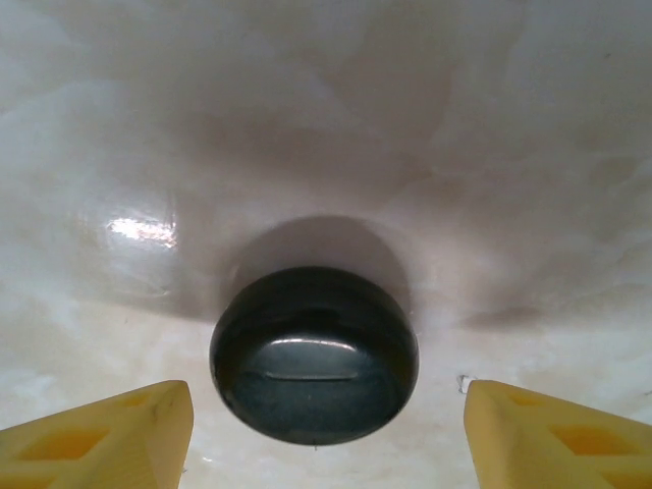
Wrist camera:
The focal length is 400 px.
Nearer to camera: pixel (602, 88), or pixel (528, 365)? Answer in JSON.
Answer:
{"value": "pixel (602, 88)"}
How far does the camera sit from pixel (436, 209) in centimeters? Answer in JSON.
Answer:
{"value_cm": 8.9}
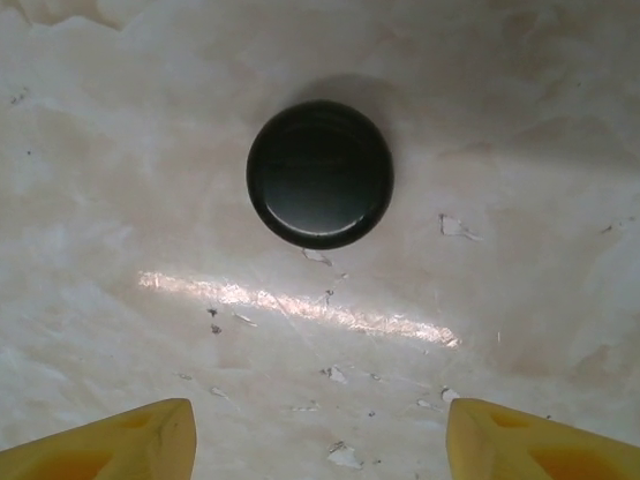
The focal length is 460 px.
Nearer to camera: pixel (351, 397), or pixel (605, 282)? Answer in JSON.
Answer:
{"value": "pixel (605, 282)"}
How far does the camera sit from pixel (103, 245) in centimeters? Answer in JSON.
Answer:
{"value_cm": 18.7}
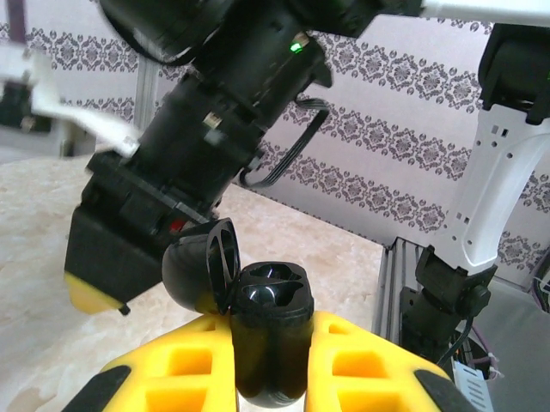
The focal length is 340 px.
Nearer to camera: pixel (406, 288), or pixel (269, 286)? Answer in JSON.
Answer:
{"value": "pixel (269, 286)"}
How far does the camera sit from pixel (16, 216) in centimeters? Answer in JSON.
Answer:
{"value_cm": 50.0}
